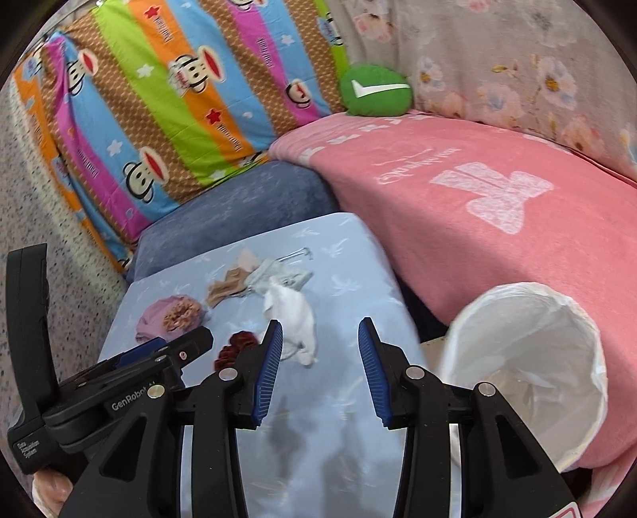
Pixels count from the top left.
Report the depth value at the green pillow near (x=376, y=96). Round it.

0.94 meters

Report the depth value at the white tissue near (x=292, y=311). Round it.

0.32 meters

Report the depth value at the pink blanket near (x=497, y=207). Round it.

0.34 meters

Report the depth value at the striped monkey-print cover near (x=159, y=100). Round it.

0.61 meters

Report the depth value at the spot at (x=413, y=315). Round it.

0.58 meters

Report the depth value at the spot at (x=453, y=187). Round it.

0.41 meters

